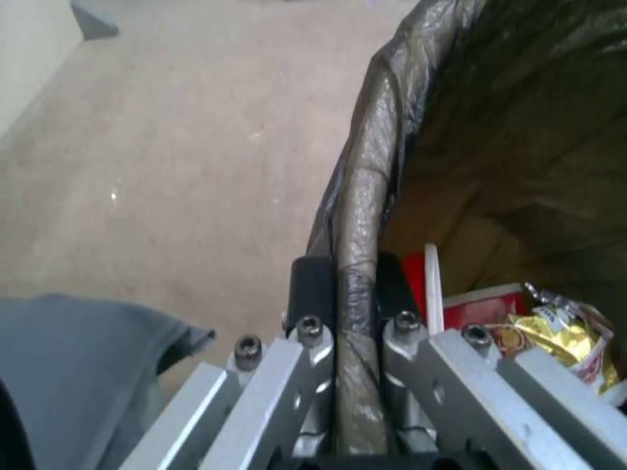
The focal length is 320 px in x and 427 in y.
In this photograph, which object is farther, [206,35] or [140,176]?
[206,35]

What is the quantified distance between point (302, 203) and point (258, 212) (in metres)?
0.10

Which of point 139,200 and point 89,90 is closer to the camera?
point 139,200

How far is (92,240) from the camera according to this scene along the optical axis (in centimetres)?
67.9

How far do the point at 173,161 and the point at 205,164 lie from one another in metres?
0.09

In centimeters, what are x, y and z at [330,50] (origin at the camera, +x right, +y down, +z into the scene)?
(6.0, -47.8, 108.9)

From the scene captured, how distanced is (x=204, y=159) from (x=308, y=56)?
0.48 meters

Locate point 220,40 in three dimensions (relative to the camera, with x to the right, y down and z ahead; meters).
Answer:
(-0.331, -0.533, 1.145)

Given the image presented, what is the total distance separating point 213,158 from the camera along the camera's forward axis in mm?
810

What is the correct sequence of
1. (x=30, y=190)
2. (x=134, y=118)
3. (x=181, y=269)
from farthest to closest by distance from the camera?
(x=134, y=118) → (x=30, y=190) → (x=181, y=269)

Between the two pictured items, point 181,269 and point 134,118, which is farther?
point 134,118

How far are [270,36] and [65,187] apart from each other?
739mm

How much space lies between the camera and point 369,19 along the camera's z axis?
3.931 ft

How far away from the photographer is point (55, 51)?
3.433ft

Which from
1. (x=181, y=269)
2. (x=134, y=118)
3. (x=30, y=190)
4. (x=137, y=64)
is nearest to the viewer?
(x=181, y=269)

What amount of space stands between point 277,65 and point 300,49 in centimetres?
10.4

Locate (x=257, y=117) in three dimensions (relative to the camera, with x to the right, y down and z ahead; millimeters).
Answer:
(-154, -252, 898)

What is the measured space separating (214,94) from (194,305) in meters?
0.56

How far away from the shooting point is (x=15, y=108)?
909 mm

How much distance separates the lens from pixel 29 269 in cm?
64.1

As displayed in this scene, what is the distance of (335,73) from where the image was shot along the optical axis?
101.5 centimetres

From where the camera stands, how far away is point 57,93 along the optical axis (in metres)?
0.99

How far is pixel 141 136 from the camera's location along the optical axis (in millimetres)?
862
